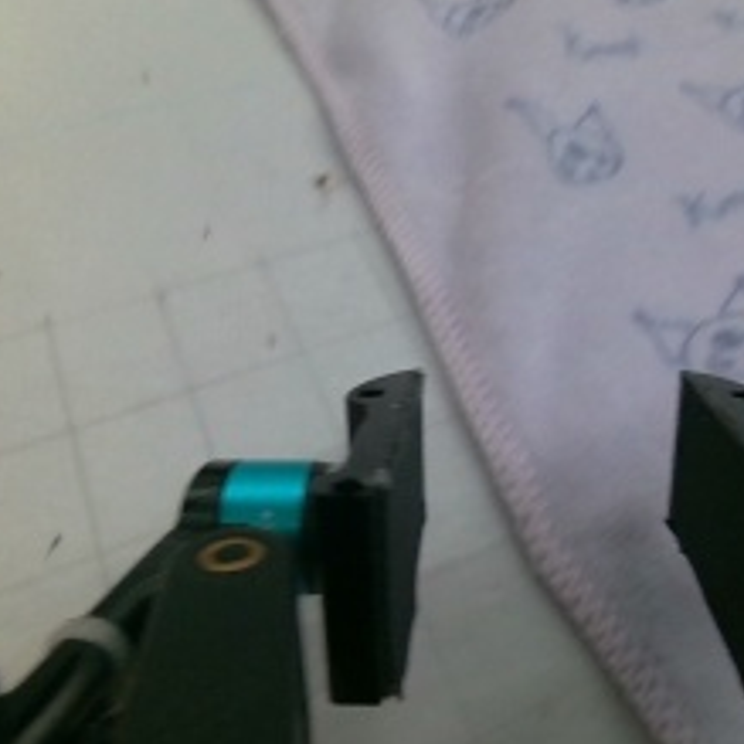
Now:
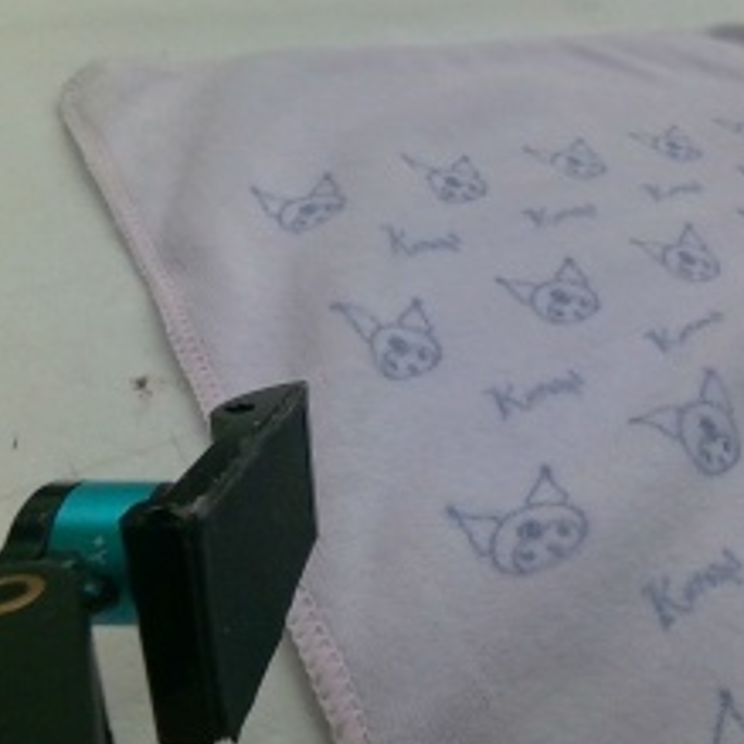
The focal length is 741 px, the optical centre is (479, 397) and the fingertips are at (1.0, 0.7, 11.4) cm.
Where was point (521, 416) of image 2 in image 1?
[713, 224]
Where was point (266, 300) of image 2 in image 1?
[437, 104]
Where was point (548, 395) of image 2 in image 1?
out of view
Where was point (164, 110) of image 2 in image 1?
out of view
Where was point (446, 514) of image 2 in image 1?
[634, 319]
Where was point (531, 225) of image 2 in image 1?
[722, 28]
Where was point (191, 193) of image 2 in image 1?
out of view
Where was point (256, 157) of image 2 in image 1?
out of view
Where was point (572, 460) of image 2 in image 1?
out of view
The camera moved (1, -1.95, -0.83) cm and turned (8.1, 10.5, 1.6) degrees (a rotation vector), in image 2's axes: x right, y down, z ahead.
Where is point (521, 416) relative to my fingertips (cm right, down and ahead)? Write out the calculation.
Match in image 1: (713, 224)
Lens distortion: small
With the camera's turn undone = (713, 224) rotated by (-8.1, -10.5, -1.6) degrees = (564, 332)
Disparity in y = 332 - 416 = -84 px
Pixels from centre = 332 - 397 = -65 px
Depth = (focal length · move down - pixels from centre · move ahead) / disparity = (741 · (-1.95) - (-65) · (-0.83)) / (-84) = (-1444.95 - 53.95) / (-84) = -1498.9 / (-84) = 17.8 cm
Right of the camera = (x - centre x) · depth / focal length = (521 - 479) · 17.8 / 741 = 1.0 cm
Down from the camera = (y - centre y) · depth / focal length = (416 - 397) · 17.8 / 741 = 0.5 cm
From the fingertips = (right, down, depth) - fingertips = (1.0, 0.5, 17.8) - (1.0, 0.7, 11.4) = (0.0, -0.2, 6.4) cm
Between the fingers? no
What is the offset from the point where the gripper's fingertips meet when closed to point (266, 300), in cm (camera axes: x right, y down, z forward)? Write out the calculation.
Match in image 1: (437, 104)
Lens distortion: small
With the camera's turn undone = (437, 104) rotated by (-8.1, -10.5, -1.6) degrees = (296, 216)
Disparity in y = 216 - 300 = -84 px
Pixels from centre = 216 - 397 = -181 px
Depth = (focal length · move down - pixels from centre · move ahead) / disparity = (741 · (-1.95) - (-181) · (-0.83)) / (-84) = (-1444.95 - 150.23) / (-84) = -1595.18 / (-84) = 19.0 cm
Right of the camera = (x - centre x) · depth / focal length = (266 - 479) · 19.0 / 741 = -5.5 cm
Down from the camera = (y - centre y) · depth / focal length = (300 - 397) · 19.0 / 741 = -2.5 cm
From the fingertips = (right, down, depth) - fingertips = (-5.5, -2.5, 19.0) - (1.0, 0.7, 11.4) = (-6.5, -3.2, 7.6) cm
Between the fingers? no
